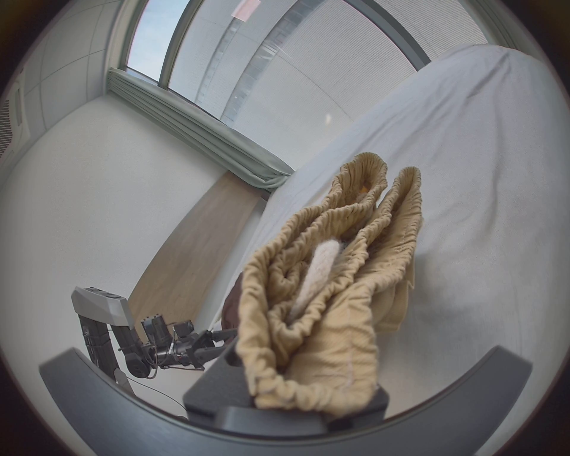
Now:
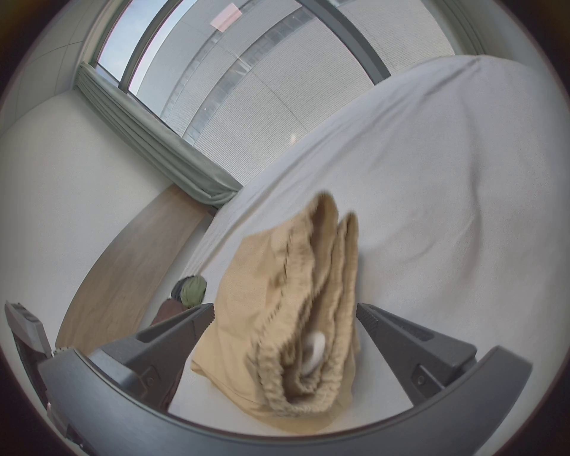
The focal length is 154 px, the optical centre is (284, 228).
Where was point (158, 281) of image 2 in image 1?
[222, 258]
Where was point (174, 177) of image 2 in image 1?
[229, 165]
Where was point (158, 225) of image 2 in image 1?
[219, 209]
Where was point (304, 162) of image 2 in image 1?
[367, 150]
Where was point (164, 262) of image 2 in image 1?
[227, 242]
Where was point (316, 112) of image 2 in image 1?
[362, 97]
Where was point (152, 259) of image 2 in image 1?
[216, 239]
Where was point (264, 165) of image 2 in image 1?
[314, 149]
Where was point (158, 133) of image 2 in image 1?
[210, 125]
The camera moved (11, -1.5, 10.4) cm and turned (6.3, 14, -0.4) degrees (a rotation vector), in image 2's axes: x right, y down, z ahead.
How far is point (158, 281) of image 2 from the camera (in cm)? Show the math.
In image 1: (222, 258)
Lens distortion: too large to triangulate
Depth by eye ≈ 72.9 cm
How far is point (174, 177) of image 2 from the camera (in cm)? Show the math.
In image 1: (229, 165)
Lens distortion: too large to triangulate
Depth by eye ≈ 104.9 cm
